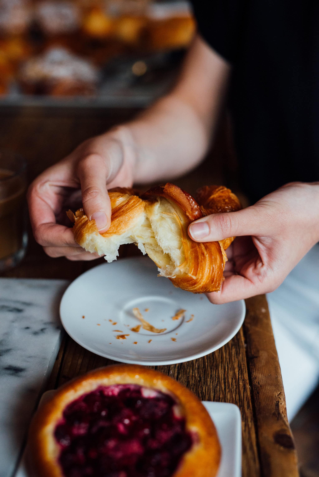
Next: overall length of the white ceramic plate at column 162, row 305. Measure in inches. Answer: 5.8
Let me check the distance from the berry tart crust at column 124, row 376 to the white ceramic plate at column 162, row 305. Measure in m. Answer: 0.130
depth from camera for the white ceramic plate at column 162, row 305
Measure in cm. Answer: 55.2
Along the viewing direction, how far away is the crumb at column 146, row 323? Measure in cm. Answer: 52.6
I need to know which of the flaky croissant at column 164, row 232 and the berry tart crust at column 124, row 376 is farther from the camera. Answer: flaky croissant
